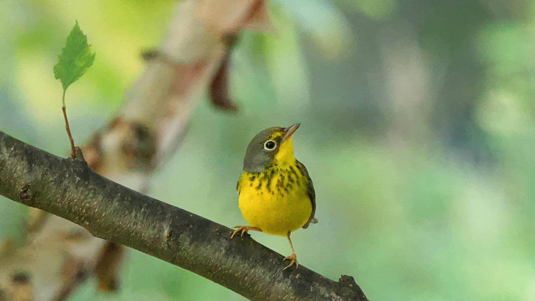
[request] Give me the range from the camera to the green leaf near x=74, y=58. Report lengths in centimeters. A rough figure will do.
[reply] The camera is separated from the green leaf near x=74, y=58 by 33 centimeters.
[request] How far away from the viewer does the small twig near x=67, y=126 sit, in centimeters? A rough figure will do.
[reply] Relative to the camera, the small twig near x=67, y=126 sits at a depth of 33 centimeters.
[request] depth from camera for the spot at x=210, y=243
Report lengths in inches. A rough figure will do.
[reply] From the viewpoint of this photo, the spot at x=210, y=243 is 14 inches away.
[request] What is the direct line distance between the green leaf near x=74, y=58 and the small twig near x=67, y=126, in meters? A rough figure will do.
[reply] The segment joining the green leaf near x=74, y=58 and the small twig near x=67, y=126 has a length of 0.04 meters.
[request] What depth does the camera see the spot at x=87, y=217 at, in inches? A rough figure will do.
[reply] From the lens, the spot at x=87, y=217 is about 13 inches away.
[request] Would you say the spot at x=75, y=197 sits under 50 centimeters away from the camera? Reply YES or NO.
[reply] YES
